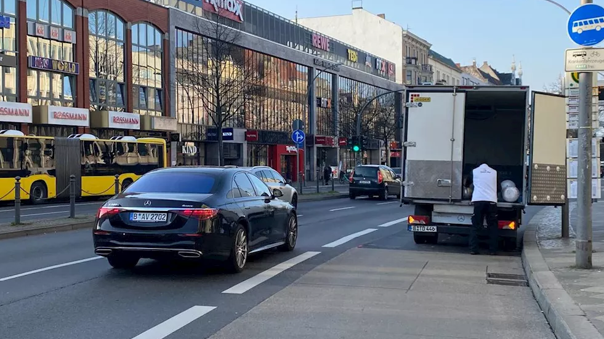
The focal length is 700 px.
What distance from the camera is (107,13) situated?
4355cm

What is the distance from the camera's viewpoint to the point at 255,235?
10397mm

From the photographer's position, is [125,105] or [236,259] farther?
[125,105]

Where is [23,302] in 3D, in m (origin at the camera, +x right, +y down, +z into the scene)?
(-3.07, 1.46, 7.58)

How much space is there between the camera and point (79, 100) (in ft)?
135

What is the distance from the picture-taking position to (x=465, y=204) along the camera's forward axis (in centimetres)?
1338

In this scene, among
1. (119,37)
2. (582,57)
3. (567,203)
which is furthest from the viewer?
(119,37)

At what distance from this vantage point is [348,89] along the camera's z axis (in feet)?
258

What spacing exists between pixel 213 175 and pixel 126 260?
175 centimetres

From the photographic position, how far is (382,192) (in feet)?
111

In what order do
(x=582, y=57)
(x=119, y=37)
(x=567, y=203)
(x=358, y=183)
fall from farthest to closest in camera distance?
(x=119, y=37), (x=358, y=183), (x=567, y=203), (x=582, y=57)

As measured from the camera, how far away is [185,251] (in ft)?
29.0

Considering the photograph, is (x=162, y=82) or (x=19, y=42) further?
(x=162, y=82)

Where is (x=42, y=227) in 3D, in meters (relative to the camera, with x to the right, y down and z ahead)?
(-5.90, 1.33, 15.72)

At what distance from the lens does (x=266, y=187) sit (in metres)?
11.6

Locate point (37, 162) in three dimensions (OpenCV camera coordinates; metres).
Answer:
(-10.62, -0.27, 27.77)

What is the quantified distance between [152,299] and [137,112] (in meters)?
39.5

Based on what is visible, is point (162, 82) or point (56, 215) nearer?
point (56, 215)

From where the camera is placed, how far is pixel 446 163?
13.6m

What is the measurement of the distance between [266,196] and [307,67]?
6011 centimetres

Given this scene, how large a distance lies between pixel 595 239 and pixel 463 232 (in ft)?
8.34

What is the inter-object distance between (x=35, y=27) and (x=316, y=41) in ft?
126

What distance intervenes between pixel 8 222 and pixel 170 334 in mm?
12943
